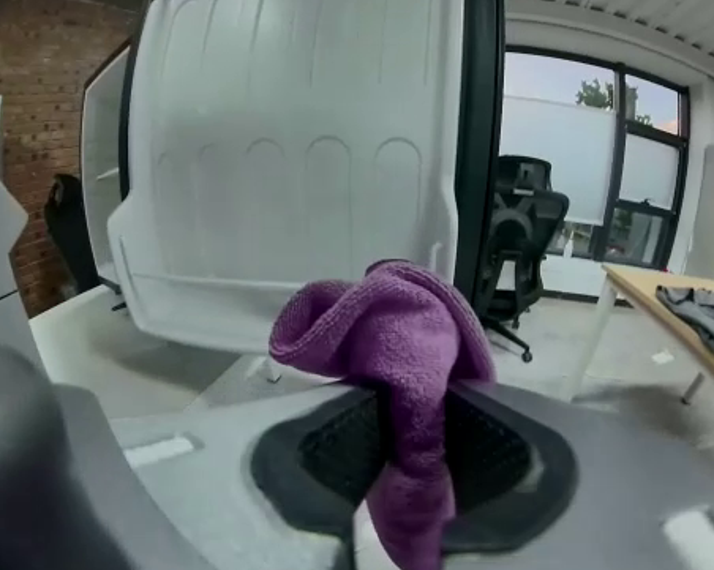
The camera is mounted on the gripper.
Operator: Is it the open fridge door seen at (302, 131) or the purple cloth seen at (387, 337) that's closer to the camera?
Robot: The purple cloth.
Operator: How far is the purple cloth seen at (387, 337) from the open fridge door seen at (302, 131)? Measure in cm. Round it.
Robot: 18 centimetres.
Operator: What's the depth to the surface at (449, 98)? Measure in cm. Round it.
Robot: 14 centimetres.
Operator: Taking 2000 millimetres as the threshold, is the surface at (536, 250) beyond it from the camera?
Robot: No.
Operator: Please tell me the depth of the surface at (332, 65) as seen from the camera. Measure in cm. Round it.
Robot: 15 centimetres.
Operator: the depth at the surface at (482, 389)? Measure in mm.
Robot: 83 millimetres.
